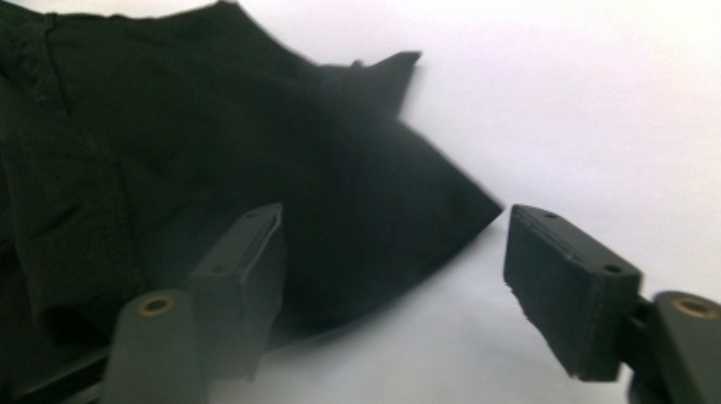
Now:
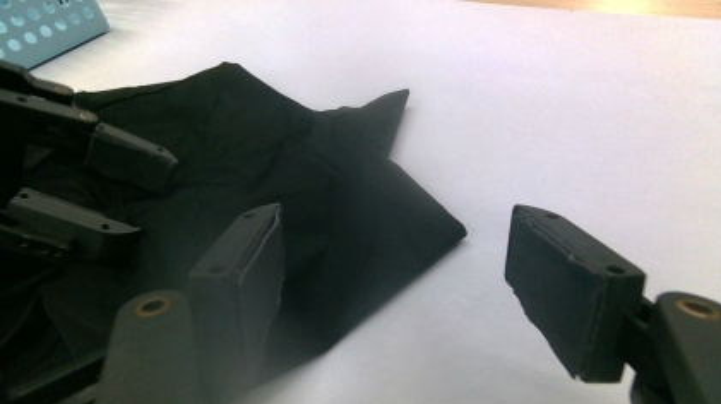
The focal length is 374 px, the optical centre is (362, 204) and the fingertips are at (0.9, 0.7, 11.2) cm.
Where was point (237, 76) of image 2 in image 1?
[235, 19]
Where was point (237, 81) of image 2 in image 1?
[235, 25]
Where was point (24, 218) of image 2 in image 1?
out of view
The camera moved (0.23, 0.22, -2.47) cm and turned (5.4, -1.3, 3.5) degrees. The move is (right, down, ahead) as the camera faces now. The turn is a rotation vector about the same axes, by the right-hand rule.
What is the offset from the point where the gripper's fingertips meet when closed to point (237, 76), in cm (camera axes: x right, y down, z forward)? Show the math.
In image 1: (235, 19)
Lens distortion: small
Without the rotation = (235, 19) rotated by (-5.4, 1.3, -3.5) degrees = (240, 70)
Shift in y = 70 − 76 = -6 px, too small to triangulate
Depth ≈ 26.8 cm
Right of the camera = (x − centre x) × depth / focal length = (237 − 362) × 26.8 / 374 = -9.0 cm
Down from the camera = (y − centre y) × depth / focal length = (76 − 204) × 26.8 / 374 = -9.2 cm
From the fingertips = (right, down, depth) − fingertips = (-9.0, -9.2, 26.8) − (0.9, 0.7, 11.2) = (-9.9, -9.9, 15.6) cm
Between the fingers? no
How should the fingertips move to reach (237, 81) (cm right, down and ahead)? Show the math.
In image 1: (235, 25)
Lens distortion: small
Without the rotation = (235, 25) rotated by (-5.4, 1.3, -3.5) degrees = (240, 75)
Shift in y = 75 − 81 = -6 px, too small to triangulate
Depth ≈ 26.5 cm
Right of the camera = (x − centre x) × depth / focal length = (237 − 362) × 26.5 / 374 = -8.9 cm
Down from the camera = (y − centre y) × depth / focal length = (81 − 204) × 26.5 / 374 = -8.7 cm
From the fingertips = (right, down, depth) − fingertips = (-8.9, -8.7, 26.5) − (0.9, 0.7, 11.2) = (-9.8, -9.4, 15.3) cm
Between the fingers? no
